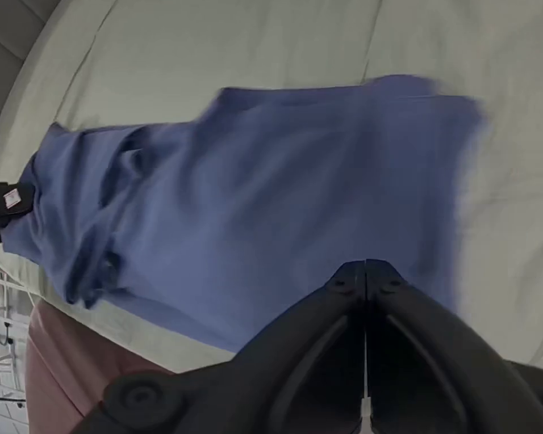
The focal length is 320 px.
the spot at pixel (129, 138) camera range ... 300 mm
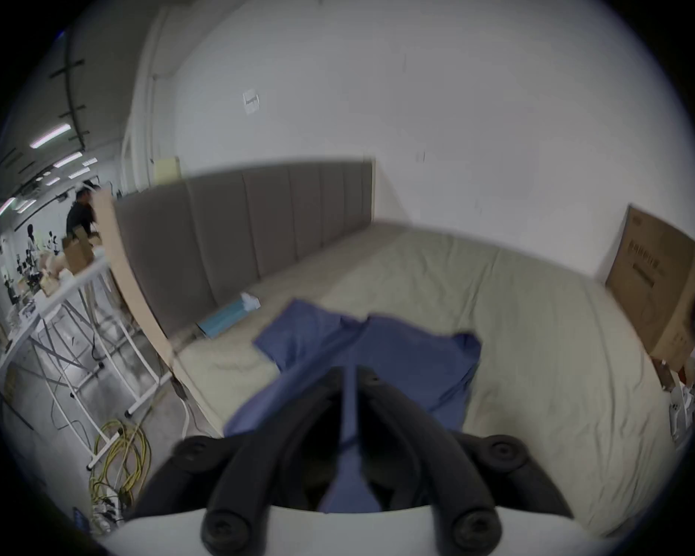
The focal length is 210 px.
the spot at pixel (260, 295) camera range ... 538 mm
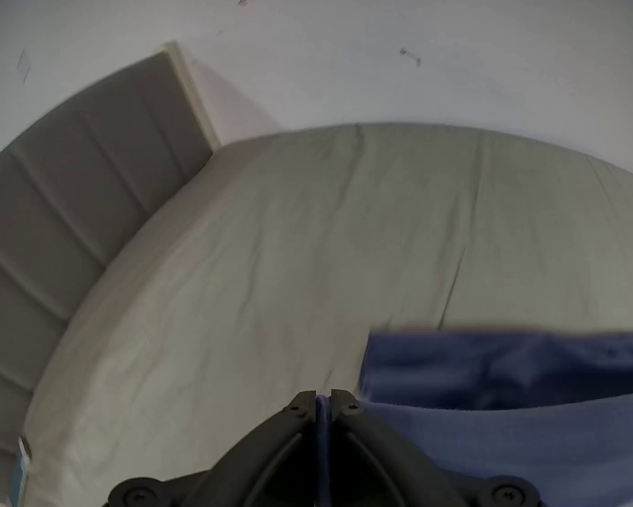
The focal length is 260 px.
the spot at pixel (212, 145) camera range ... 719 mm
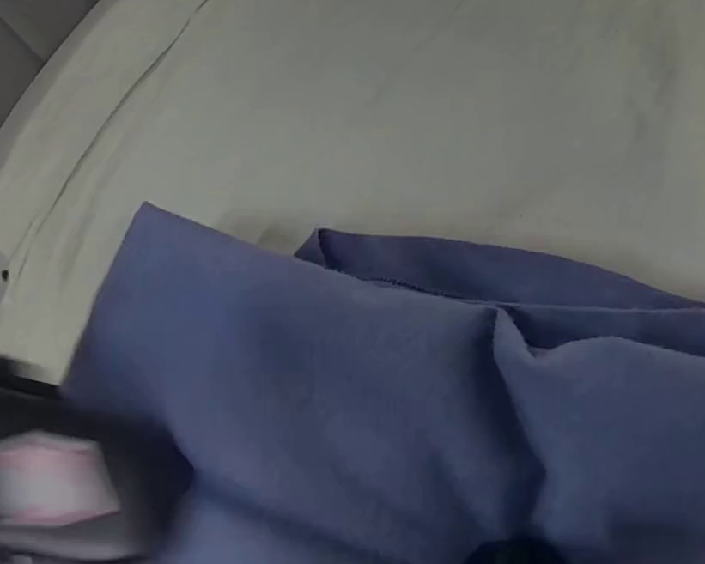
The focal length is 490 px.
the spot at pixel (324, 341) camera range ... 132 mm
